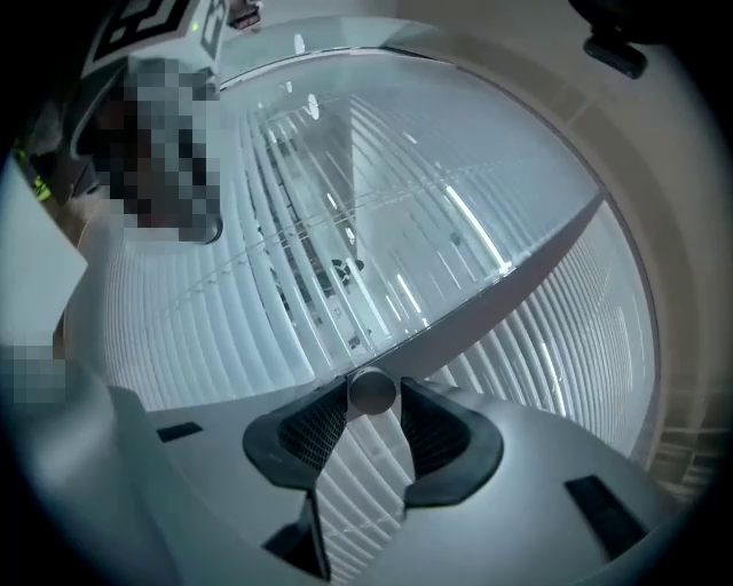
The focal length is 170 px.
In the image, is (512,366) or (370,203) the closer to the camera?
(512,366)

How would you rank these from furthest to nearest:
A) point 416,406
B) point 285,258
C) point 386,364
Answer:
point 285,258 > point 386,364 > point 416,406

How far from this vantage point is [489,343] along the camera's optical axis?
0.134 metres

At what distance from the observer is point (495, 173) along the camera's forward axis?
21.5 cm

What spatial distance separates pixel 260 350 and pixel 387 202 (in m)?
0.206

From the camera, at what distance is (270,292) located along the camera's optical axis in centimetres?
15.6

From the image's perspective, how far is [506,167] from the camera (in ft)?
0.726

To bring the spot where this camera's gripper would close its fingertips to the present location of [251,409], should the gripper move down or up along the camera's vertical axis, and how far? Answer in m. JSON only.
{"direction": "down", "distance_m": 0.045}

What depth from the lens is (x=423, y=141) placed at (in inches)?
8.78

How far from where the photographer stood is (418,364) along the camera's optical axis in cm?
12.2

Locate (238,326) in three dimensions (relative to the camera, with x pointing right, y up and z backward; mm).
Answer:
(-125, -34, -143)

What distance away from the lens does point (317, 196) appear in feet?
0.621

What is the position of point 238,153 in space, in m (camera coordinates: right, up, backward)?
(-0.215, 0.229, -0.202)

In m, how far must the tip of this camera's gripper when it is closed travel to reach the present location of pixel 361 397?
0.023

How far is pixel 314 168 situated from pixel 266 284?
17.0 cm

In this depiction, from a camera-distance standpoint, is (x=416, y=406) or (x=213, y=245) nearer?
(x=416, y=406)

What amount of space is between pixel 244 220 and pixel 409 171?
22.2 centimetres

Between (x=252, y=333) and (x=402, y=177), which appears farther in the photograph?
(x=402, y=177)

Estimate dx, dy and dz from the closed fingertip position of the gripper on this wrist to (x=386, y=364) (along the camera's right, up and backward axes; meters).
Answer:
(0.021, -0.001, -0.015)

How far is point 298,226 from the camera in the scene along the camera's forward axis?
17.7 centimetres

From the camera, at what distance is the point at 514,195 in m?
0.205

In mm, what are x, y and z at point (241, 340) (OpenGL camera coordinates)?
(-120, -47, -139)

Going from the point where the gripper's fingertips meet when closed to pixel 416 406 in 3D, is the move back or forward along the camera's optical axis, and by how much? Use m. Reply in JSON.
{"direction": "back", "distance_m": 0.023}

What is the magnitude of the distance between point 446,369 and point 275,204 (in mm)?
252

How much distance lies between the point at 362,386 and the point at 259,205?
22.8 centimetres

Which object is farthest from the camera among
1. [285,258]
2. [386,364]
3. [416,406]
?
[285,258]

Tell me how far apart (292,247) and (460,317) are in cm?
17.4
